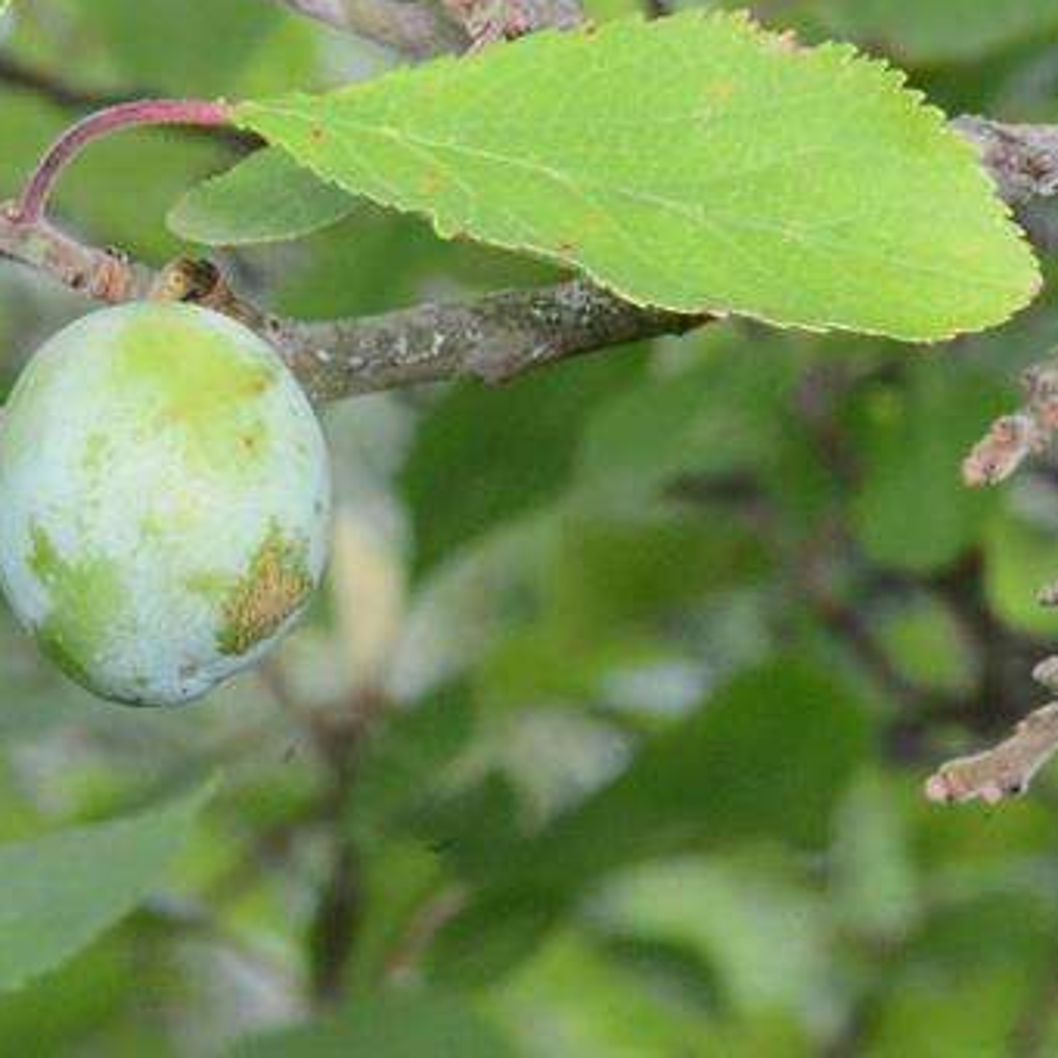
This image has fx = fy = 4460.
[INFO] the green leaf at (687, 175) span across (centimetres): 2.1
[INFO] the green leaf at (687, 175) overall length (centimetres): 5.8
